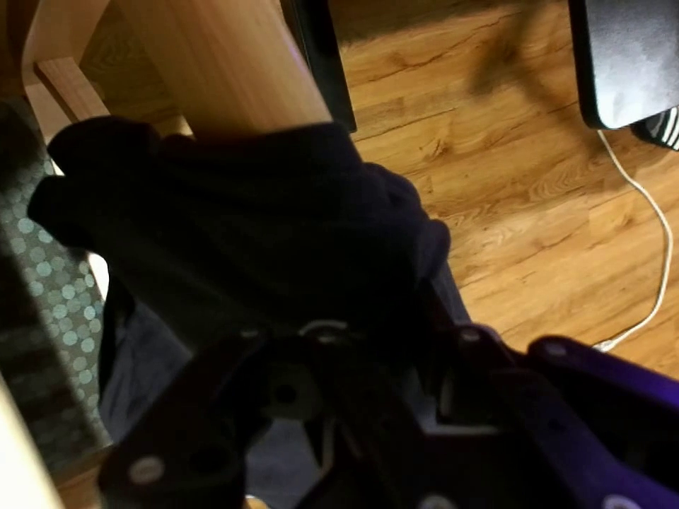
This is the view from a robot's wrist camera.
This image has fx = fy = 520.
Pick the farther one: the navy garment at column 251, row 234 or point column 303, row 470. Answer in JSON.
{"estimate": "navy garment at column 251, row 234"}
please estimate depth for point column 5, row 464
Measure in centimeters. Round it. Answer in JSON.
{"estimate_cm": 23}
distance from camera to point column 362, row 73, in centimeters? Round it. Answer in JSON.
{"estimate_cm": 105}
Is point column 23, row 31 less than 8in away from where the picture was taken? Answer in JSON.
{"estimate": false}
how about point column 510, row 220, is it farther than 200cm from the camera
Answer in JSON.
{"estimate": false}
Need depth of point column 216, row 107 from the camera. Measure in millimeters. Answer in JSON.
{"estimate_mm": 156}
